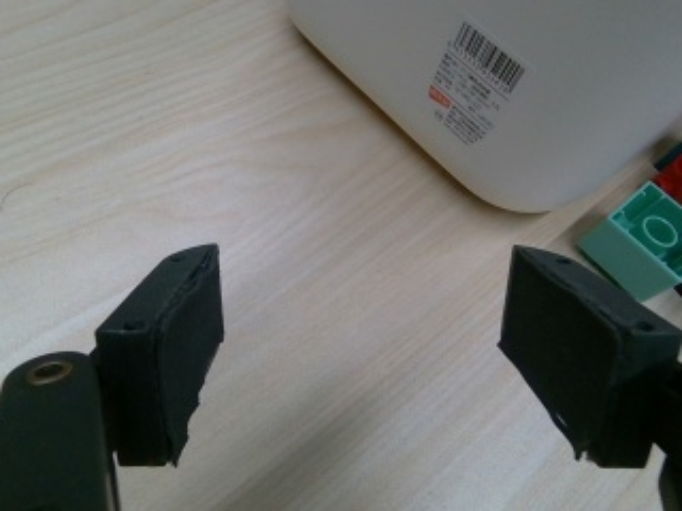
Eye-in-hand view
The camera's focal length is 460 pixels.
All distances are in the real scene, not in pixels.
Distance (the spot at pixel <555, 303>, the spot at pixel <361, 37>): 5 inches.
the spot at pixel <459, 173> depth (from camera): 7 inches.
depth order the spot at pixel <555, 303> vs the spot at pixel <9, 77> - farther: The spot at pixel <9, 77>.
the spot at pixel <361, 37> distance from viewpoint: 7 inches.
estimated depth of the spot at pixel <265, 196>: 7 inches.
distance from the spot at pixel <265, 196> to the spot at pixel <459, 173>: 3 inches.
